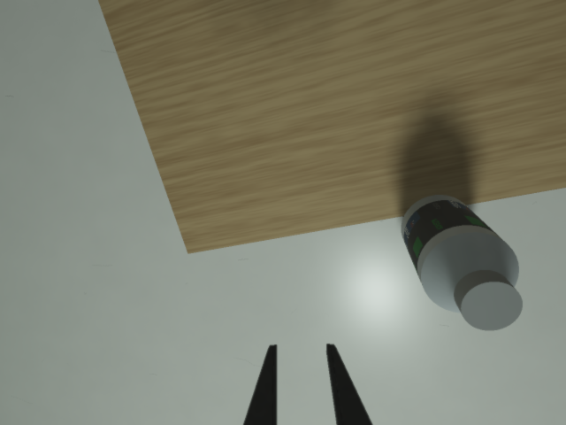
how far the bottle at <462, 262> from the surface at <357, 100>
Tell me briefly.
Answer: Somewhere around 0.141 meters.
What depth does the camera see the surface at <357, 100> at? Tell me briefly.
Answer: The surface at <357, 100> sits about 0.272 meters away.
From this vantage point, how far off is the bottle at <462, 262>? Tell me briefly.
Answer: Close to 0.203 meters.
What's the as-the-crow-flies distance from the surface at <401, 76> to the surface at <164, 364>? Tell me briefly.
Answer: Around 0.368 meters.
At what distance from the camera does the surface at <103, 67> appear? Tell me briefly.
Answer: Around 0.294 meters.
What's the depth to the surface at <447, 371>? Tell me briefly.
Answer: I'd estimate 0.339 meters.
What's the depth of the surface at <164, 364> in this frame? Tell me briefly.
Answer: It's about 0.391 meters away.
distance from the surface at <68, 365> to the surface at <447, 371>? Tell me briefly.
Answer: About 0.414 meters, straight-line.
